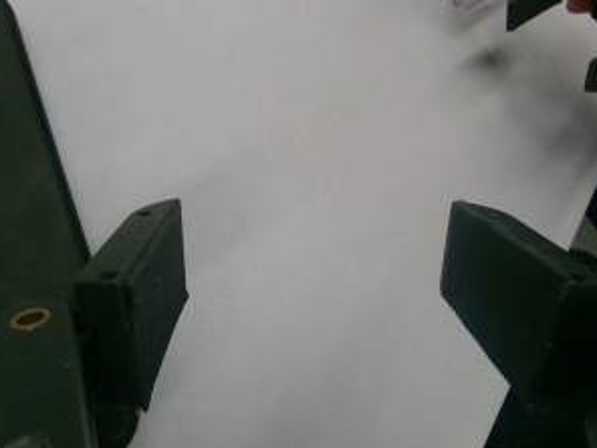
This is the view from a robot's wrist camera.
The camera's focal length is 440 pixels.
Find the distance between the surface at (357, 338) and the surface at (289, 200). I need it in mm. Answer in JSON. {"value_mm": 64}
how far away is the surface at (416, 386) from the camera in this shot
I need it in mm. Answer in JSON. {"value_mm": 186}
What's the depth to the surface at (317, 231), in mm? Answer in JSON. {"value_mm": 191}
Which has the larger depth value, the surface at (357, 338) or the surface at (392, 31)? Answer in JSON. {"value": "surface at (392, 31)"}
Range to the surface at (343, 172), in mm? Answer in JSON. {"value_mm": 213}
From the viewpoint of this shot, is the surface at (136, 41) under 100 mm away? Answer in JSON. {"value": false}
